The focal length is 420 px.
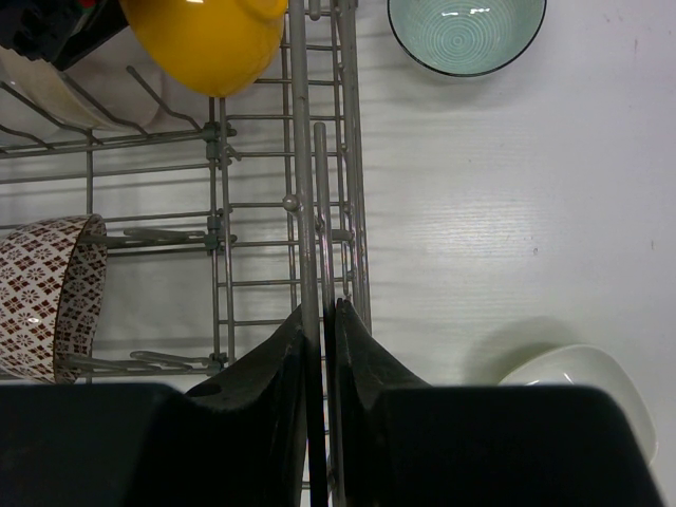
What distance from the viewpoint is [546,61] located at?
34.1 cm

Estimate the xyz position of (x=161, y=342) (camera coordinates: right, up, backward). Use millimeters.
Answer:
(-153, -74, -356)

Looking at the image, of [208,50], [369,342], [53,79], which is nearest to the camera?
[369,342]

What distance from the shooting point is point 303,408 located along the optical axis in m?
0.111

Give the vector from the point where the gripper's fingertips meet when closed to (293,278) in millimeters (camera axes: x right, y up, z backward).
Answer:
(-33, 2, -189)

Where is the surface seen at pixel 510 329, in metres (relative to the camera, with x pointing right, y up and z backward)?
(0.137, -0.058, -0.334)

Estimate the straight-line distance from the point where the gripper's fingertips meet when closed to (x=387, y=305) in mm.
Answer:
202

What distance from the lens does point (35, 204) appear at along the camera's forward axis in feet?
1.199

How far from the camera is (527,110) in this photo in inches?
13.41

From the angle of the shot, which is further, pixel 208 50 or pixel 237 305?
pixel 237 305

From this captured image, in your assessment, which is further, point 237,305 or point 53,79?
point 237,305

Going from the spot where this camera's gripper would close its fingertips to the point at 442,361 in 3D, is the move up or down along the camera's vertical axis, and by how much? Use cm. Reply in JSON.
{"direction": "down", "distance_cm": 6.6}

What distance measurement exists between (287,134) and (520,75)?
198mm

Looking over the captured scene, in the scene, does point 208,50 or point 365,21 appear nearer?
point 208,50

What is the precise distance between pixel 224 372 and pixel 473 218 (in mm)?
294

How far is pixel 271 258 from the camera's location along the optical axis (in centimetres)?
34.3

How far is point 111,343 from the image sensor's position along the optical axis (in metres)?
0.357

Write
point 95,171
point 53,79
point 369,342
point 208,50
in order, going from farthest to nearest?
point 95,171, point 53,79, point 208,50, point 369,342

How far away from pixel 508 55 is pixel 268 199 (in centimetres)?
20.9

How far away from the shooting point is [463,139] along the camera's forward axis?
0.345 m

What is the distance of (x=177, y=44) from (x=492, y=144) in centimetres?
24.4

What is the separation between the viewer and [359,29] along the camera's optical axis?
0.354m

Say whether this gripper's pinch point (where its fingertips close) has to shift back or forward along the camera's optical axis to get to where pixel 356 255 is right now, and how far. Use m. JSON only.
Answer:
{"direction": "forward", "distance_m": 0.172}

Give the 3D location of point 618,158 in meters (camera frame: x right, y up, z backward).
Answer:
(0.224, 0.079, -0.332)

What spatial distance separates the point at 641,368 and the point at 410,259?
0.653 feet

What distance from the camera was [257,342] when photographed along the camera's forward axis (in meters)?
0.343

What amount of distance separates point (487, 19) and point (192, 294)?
12.73 inches
